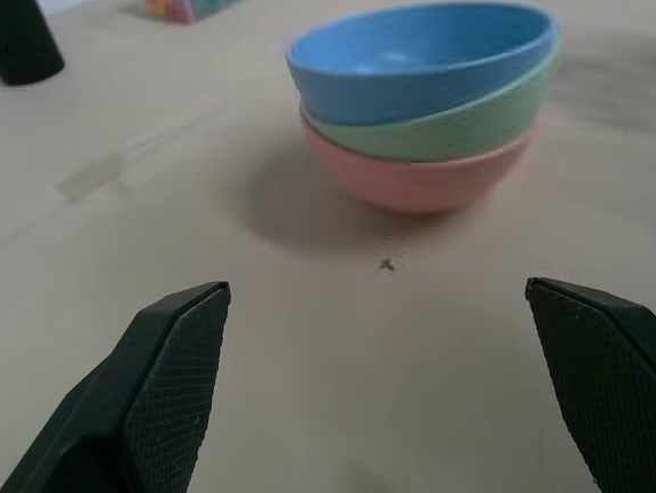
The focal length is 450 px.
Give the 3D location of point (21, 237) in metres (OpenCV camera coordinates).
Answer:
(-0.214, -0.006, 0.317)

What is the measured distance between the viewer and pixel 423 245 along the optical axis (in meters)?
0.261

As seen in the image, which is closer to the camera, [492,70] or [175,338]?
[175,338]

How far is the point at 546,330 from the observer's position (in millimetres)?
94

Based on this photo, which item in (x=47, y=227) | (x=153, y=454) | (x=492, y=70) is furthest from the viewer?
(x=47, y=227)

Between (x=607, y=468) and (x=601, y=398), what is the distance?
0.037 ft

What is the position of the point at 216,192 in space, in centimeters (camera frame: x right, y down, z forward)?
(-7.9, -3.9, 32.7)

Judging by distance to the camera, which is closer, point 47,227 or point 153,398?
point 153,398

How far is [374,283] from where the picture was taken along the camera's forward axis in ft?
0.802

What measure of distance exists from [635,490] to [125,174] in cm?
37.1

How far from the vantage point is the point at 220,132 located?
38.6 cm

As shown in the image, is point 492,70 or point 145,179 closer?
point 492,70

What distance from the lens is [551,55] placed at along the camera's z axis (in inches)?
8.60

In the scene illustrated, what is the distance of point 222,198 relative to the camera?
319mm

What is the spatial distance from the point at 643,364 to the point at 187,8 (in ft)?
2.161

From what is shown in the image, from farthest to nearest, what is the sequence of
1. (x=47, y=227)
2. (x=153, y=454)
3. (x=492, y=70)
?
(x=47, y=227) > (x=492, y=70) > (x=153, y=454)

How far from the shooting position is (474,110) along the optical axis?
7.98 inches

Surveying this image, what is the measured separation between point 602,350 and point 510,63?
162 millimetres

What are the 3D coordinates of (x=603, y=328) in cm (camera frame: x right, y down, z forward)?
(4.6, 1.4, 7.2)

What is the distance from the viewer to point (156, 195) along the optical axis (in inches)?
13.14

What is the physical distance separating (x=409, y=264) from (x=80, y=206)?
0.810 ft

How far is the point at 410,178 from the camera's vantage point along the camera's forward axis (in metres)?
0.228
